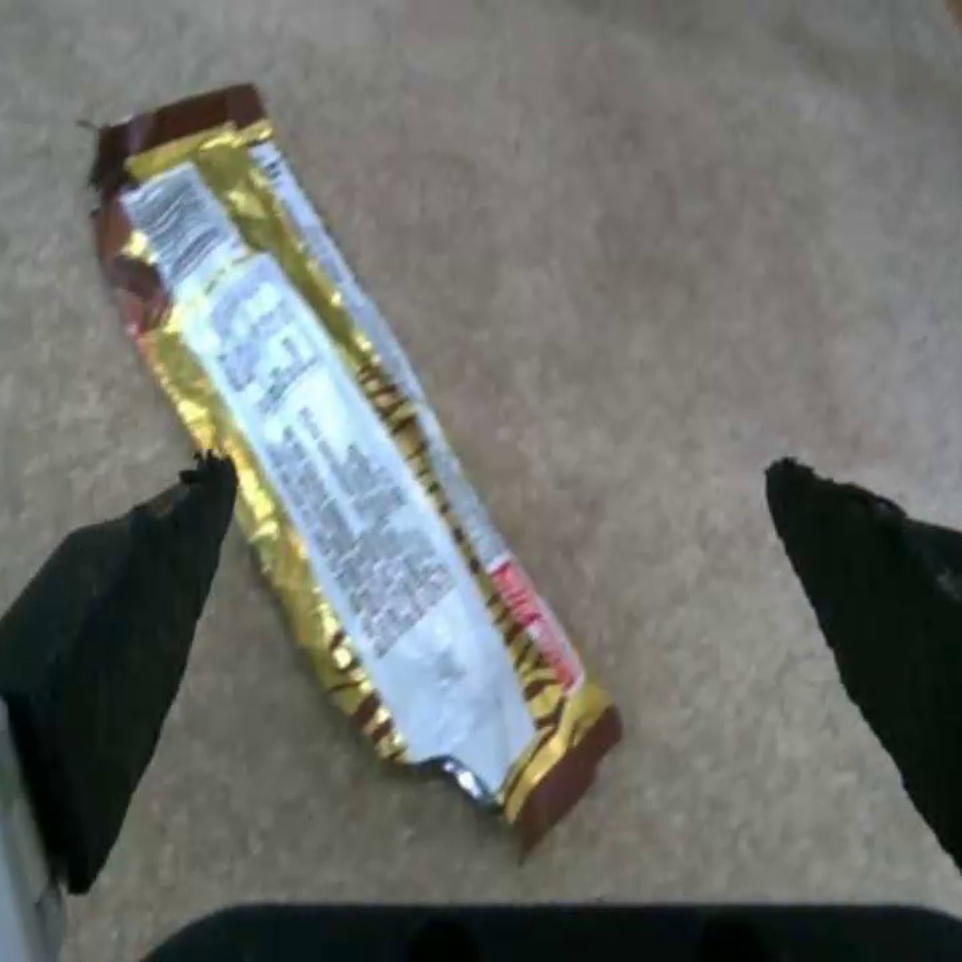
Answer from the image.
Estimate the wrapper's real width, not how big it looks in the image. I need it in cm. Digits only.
6

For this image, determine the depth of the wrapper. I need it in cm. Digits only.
19

